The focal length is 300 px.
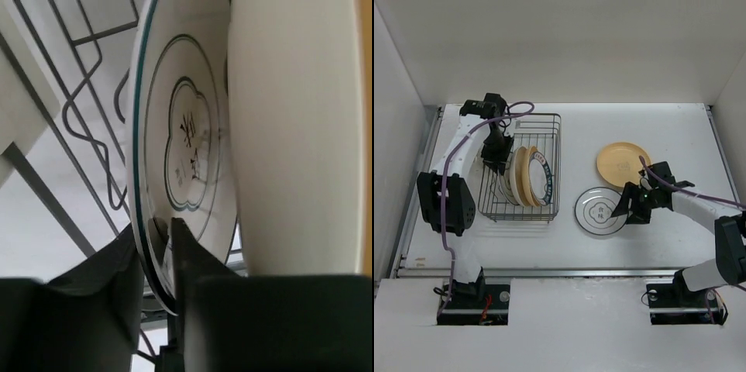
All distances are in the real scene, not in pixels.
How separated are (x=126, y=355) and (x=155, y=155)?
78 millimetres

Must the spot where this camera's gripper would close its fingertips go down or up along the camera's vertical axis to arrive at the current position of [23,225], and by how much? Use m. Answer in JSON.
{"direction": "down", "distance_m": 0.029}

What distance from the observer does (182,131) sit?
0.158 m

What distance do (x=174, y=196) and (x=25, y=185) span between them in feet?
0.716

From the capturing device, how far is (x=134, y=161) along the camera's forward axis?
0.104 metres

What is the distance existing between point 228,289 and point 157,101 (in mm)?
107

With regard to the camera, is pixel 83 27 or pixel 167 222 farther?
pixel 83 27

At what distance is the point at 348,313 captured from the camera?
32mm

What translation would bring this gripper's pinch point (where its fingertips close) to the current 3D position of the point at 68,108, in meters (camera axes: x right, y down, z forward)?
(-0.082, -0.082, 0.093)

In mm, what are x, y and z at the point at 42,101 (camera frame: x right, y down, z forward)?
(-83, -49, 170)

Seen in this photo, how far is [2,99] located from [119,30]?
0.102 m

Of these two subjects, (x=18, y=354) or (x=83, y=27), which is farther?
(x=83, y=27)

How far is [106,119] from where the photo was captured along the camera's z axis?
0.253m

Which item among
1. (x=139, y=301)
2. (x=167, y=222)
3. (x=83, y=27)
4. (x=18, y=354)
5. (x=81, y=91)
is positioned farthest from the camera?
(x=81, y=91)

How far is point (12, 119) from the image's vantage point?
0.482 ft

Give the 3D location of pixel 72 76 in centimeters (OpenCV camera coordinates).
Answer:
(-8.6, -8.3, 22.4)

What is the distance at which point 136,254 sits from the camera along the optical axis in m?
0.103

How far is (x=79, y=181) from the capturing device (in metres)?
0.304

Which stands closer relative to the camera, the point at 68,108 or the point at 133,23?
the point at 133,23

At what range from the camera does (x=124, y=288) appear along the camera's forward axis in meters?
0.079

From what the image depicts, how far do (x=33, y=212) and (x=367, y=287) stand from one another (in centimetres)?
35.3

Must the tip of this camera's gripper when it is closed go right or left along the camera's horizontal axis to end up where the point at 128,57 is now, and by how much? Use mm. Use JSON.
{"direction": "left", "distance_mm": 29}

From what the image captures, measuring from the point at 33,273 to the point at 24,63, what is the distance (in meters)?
0.342

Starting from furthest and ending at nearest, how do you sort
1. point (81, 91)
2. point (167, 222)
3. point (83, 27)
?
point (81, 91) > point (83, 27) > point (167, 222)

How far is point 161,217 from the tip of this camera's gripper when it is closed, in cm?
1.4

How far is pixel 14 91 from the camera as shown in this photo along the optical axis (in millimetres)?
151

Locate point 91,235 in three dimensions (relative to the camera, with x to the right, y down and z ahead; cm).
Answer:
(-11.5, 6.0, 36.2)
